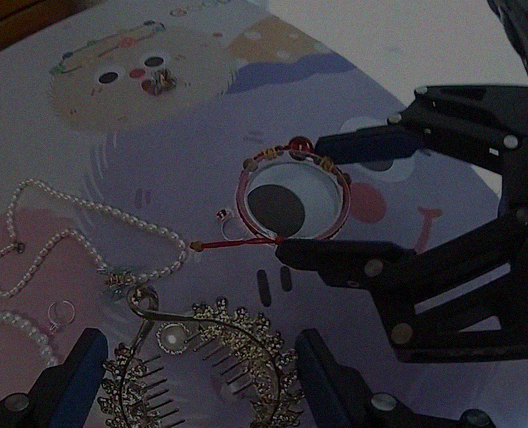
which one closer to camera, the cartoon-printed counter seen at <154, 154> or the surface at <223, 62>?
the cartoon-printed counter seen at <154, 154>
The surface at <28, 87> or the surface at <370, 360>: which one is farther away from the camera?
the surface at <28, 87>
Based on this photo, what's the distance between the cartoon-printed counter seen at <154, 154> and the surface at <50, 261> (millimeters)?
106 millimetres
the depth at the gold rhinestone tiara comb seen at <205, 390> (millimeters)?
167 millimetres
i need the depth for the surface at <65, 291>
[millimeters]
181 millimetres
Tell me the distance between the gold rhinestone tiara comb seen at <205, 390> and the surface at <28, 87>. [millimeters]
314 millimetres
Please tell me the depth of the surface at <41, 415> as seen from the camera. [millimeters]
60 millimetres
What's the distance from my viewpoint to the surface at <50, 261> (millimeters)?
188 millimetres
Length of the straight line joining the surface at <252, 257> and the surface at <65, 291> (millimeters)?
118 millimetres
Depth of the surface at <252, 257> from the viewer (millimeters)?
211 millimetres
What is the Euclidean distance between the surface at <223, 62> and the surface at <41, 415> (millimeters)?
313 millimetres
